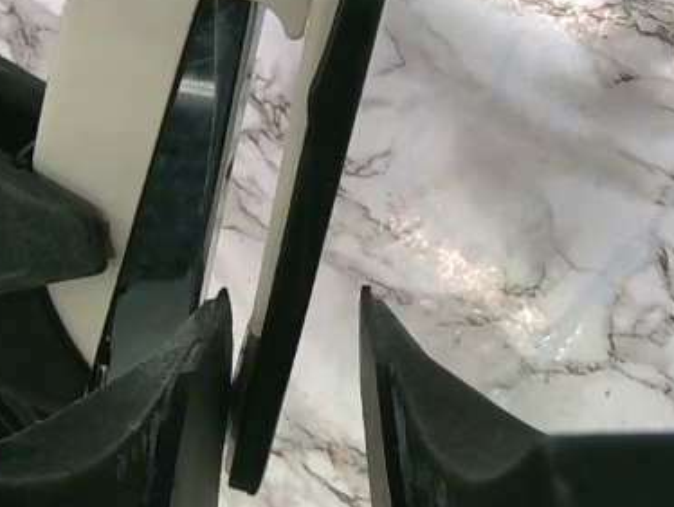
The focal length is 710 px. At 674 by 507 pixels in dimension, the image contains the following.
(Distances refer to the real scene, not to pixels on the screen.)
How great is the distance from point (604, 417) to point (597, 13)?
14.3cm

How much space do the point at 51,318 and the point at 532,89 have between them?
0.189 meters

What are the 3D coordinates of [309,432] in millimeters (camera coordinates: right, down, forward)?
(-13, 80, 323)

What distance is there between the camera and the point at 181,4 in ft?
0.319

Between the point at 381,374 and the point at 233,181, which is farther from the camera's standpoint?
the point at 233,181

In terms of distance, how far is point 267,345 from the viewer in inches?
4.80

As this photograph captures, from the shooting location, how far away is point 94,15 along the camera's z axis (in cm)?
9.8

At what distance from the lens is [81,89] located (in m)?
0.106

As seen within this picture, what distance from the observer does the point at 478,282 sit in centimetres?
27.5

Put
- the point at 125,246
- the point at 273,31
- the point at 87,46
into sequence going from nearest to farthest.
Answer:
1. the point at 87,46
2. the point at 125,246
3. the point at 273,31

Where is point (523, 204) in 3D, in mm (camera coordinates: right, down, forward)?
(69, -18, 263)

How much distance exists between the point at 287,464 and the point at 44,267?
0.232m

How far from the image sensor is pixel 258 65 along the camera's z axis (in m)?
0.311

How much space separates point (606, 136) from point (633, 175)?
1.7 cm

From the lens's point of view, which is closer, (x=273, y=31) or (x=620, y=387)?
(x=620, y=387)

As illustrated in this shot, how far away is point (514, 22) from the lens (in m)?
0.256

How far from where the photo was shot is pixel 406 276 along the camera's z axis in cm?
29.0

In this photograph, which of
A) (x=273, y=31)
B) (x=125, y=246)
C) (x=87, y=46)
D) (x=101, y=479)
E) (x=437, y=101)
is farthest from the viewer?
(x=273, y=31)

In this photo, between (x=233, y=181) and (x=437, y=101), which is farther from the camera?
(x=233, y=181)

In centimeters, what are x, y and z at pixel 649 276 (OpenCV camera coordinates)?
(10.8, 0.8, 24.6)

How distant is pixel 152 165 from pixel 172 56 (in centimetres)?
2.0

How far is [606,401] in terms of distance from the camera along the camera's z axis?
25.8 centimetres

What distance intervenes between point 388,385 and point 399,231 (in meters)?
0.193
